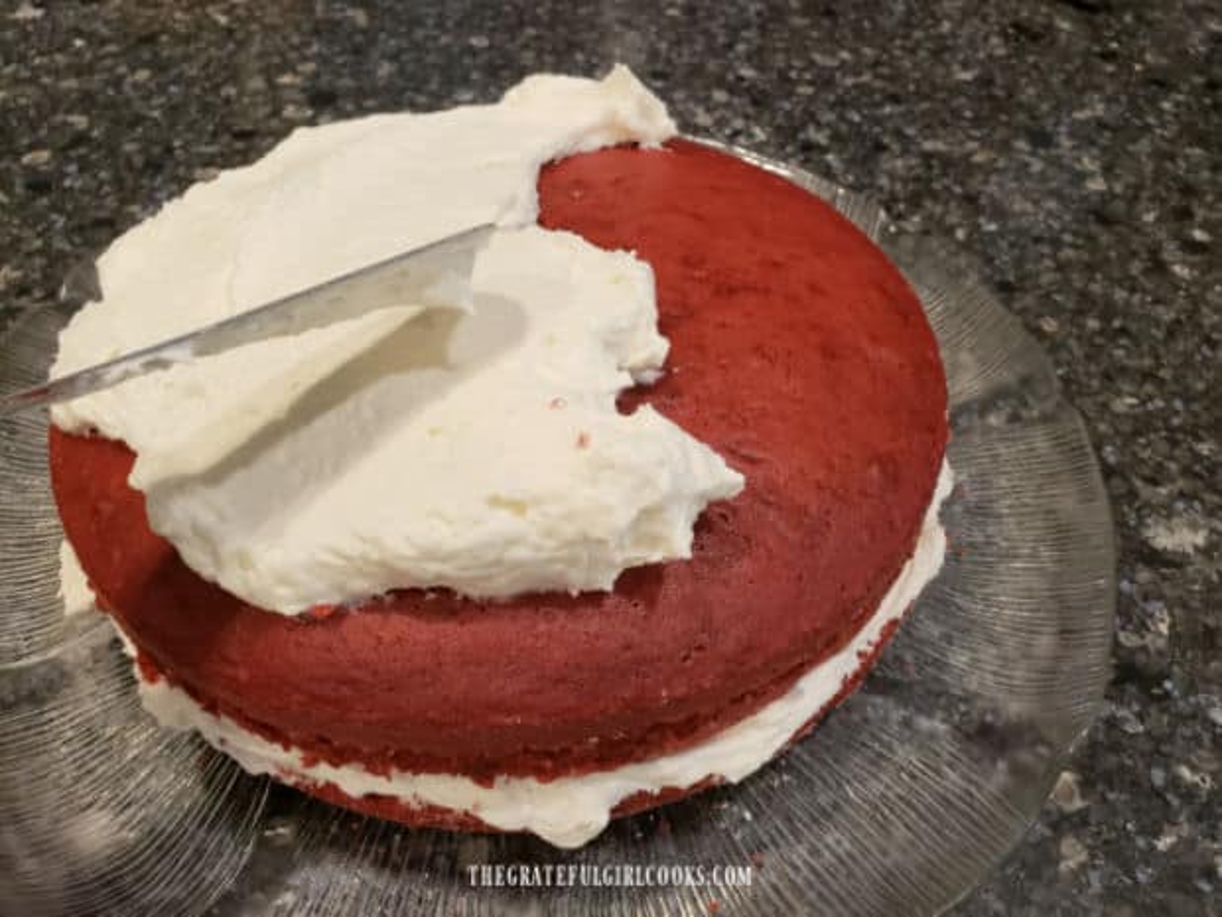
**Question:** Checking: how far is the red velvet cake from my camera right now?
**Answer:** Depth: 443 mm.

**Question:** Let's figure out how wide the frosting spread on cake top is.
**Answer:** Approximately 147 mm.

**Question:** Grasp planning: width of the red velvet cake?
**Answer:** Just about 199 mm.

